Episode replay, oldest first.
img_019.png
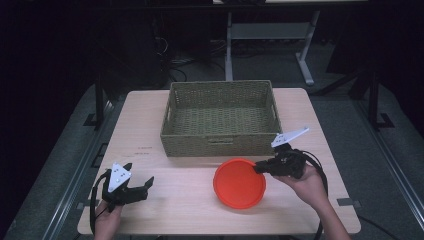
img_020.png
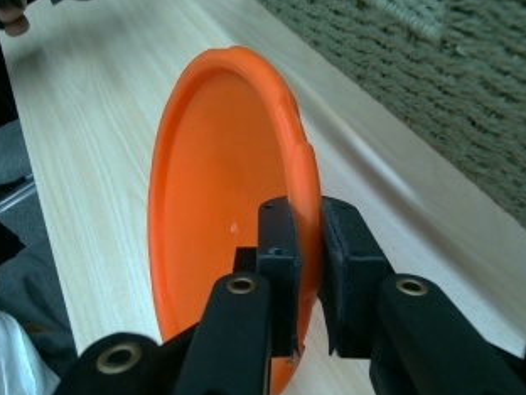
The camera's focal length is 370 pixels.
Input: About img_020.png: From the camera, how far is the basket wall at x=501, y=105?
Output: 15.4 cm.
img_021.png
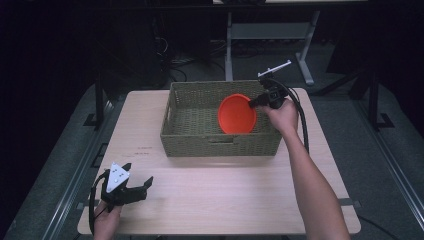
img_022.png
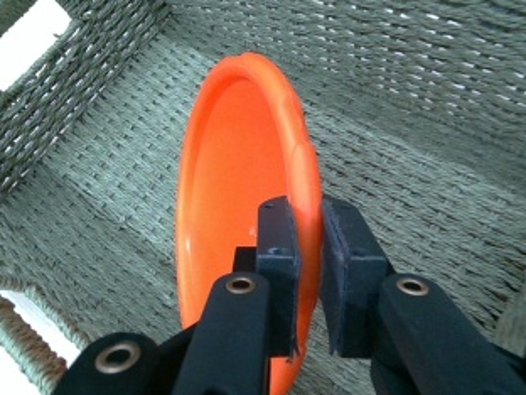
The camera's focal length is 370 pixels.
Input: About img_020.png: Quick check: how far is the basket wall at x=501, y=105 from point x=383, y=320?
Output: 13.4 cm.
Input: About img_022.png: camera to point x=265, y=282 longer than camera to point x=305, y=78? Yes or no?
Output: No.
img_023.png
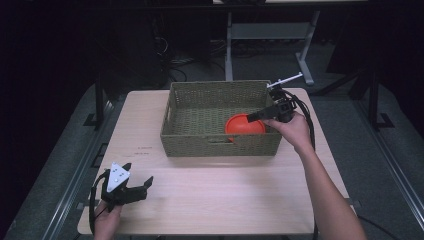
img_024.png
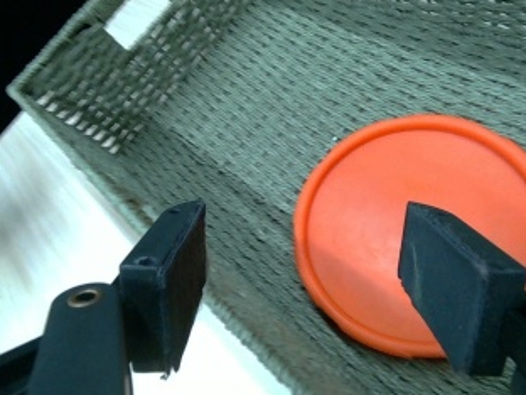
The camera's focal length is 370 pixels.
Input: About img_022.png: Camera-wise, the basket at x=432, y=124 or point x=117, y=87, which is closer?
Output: The basket at x=432, y=124.
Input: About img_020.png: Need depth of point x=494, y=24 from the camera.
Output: 13.5 cm.
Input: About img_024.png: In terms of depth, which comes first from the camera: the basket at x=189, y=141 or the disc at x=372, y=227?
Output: The disc.
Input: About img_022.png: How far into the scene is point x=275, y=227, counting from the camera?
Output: 8.8 cm.
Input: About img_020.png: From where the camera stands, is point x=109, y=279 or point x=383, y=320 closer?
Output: Point x=383, y=320.
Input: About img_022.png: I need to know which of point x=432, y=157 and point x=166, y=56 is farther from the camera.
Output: Point x=166, y=56.
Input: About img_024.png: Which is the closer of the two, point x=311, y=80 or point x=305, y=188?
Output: Point x=305, y=188.
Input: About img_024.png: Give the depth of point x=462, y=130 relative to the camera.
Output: 22.6 cm.
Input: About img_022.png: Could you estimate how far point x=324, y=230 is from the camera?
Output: 9.1 cm.
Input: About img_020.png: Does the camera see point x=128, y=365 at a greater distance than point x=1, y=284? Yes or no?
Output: No.
